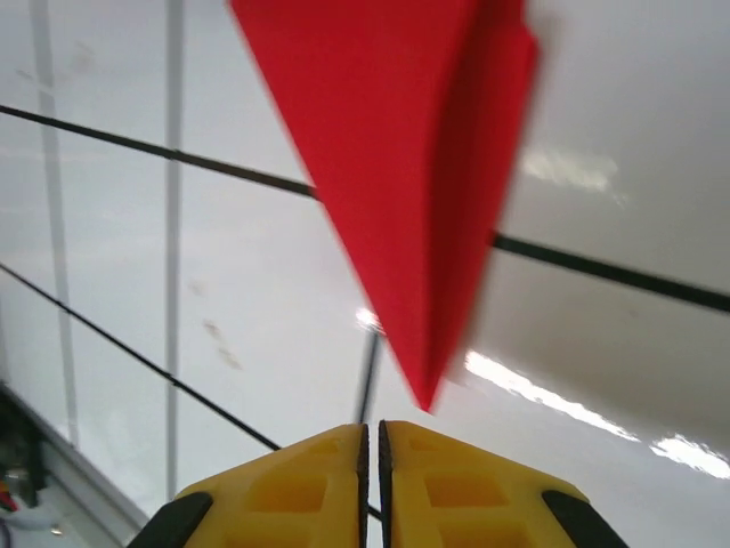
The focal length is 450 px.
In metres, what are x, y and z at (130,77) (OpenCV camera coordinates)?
(-0.092, -0.080, 0.176)

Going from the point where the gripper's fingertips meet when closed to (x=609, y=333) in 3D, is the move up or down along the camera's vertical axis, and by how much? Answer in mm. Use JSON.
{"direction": "up", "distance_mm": 22}

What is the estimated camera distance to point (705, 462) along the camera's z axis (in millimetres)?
95

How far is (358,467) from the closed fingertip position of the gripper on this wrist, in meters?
0.023

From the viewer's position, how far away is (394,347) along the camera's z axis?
0.126m

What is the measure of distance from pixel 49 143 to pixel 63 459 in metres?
0.210

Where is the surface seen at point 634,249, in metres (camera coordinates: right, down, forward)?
(0.057, -0.006, 0.094)

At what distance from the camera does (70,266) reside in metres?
0.237

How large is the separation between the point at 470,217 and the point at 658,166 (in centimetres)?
4.0

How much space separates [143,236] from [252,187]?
0.073 metres

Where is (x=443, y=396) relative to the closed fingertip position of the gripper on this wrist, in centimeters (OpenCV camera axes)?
(2.0, -0.1, 3.4)

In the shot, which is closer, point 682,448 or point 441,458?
point 441,458

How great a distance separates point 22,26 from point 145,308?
0.486 feet

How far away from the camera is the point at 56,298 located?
0.255m

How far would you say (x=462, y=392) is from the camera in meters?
0.124

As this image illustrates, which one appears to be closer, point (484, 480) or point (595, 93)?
point (484, 480)

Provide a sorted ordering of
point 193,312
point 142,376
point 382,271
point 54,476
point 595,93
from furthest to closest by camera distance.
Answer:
point 54,476, point 142,376, point 193,312, point 382,271, point 595,93

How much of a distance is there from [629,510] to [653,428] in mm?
23

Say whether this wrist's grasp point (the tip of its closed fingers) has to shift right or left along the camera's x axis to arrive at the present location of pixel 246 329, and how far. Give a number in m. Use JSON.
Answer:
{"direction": "left", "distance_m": 0.046}

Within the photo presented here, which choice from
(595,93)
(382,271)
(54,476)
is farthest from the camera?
(54,476)

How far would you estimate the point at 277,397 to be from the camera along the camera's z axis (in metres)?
0.167

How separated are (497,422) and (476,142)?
7.2cm

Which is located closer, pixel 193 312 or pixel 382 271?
pixel 382 271

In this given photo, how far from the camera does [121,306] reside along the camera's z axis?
0.708 feet

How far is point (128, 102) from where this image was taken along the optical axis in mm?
180

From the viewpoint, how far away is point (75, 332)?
0.250 meters

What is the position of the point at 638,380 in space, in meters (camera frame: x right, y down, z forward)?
(0.061, 0.023, 0.099)
